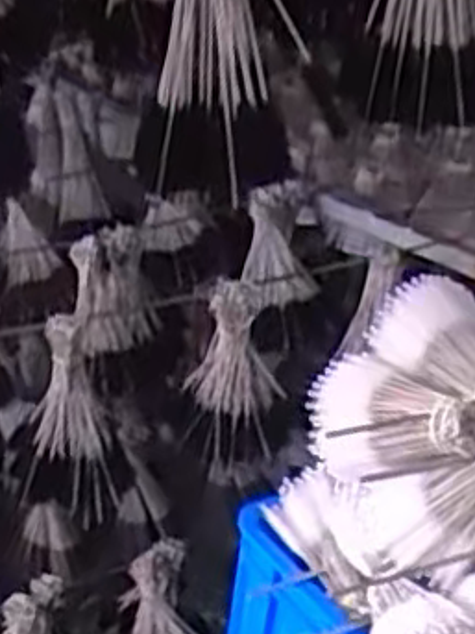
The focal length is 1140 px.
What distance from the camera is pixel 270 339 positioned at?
157.2 centimetres

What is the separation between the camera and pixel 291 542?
38.37 inches

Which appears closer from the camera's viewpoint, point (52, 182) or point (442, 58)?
point (442, 58)

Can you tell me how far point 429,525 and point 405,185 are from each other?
860 millimetres

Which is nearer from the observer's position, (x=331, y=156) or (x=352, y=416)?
(x=352, y=416)

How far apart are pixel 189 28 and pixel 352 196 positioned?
547 mm

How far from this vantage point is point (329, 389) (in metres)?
0.904

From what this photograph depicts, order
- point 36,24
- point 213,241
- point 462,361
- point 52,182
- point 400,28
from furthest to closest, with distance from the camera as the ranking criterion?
point 52,182, point 213,241, point 36,24, point 400,28, point 462,361

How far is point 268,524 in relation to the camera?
3.256ft

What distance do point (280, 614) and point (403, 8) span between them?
562mm

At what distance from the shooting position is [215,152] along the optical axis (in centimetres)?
100.9

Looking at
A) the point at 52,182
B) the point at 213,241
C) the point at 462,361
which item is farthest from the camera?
the point at 52,182

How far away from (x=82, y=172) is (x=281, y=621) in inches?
44.37

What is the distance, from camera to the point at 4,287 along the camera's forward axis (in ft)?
5.434

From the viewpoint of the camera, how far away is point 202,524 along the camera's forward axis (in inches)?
72.05

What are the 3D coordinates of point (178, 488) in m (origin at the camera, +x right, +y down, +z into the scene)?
(-0.096, 0.281, 1.852)

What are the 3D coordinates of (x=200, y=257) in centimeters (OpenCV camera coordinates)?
(-5.5, -8.6, 170.4)

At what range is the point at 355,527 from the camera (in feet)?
3.062

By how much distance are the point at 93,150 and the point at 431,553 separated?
1.312m

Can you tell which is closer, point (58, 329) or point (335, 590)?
point (335, 590)

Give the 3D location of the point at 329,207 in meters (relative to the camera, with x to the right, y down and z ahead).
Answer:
(0.122, -0.142, 1.523)

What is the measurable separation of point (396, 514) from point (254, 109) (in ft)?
1.212

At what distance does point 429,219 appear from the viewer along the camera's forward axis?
1.513 m
